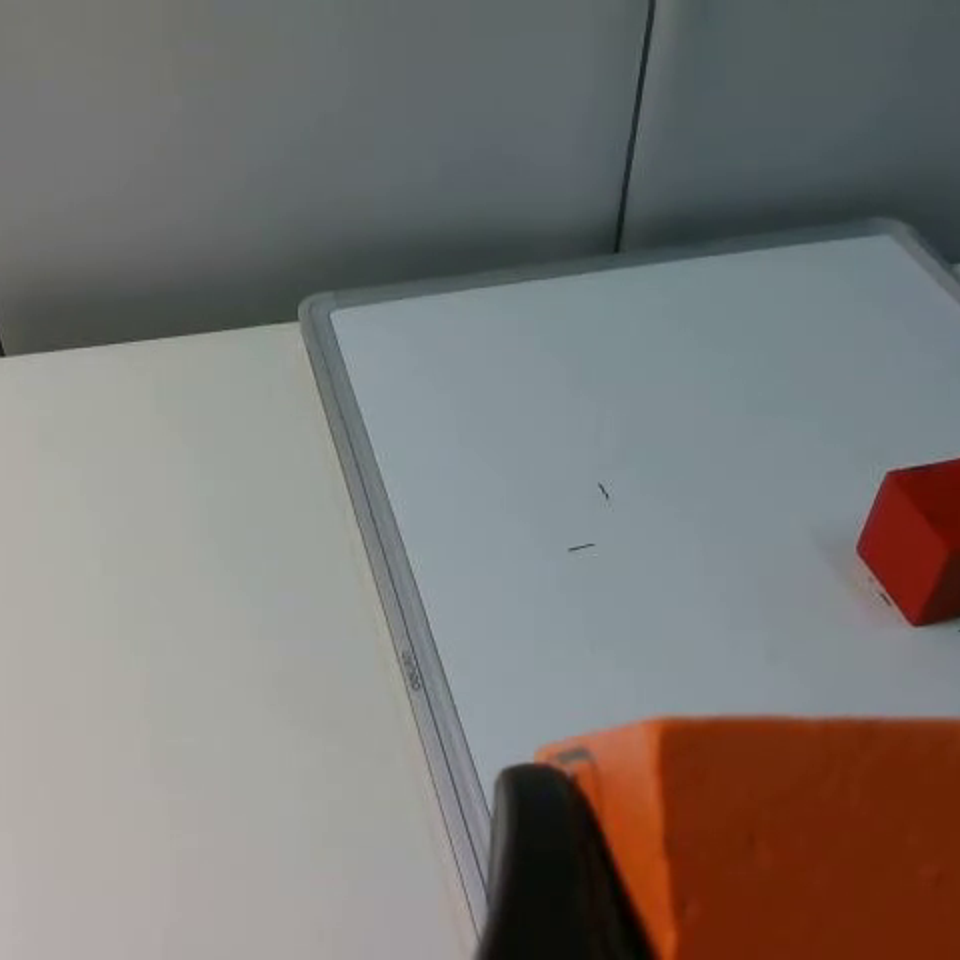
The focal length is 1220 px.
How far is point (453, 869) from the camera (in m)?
0.469
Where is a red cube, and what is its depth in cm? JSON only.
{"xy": [939, 543], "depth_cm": 51.4}
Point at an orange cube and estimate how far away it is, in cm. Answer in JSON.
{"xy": [825, 821], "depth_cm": 9.8}
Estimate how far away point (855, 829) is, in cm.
9.7
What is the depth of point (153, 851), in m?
0.480
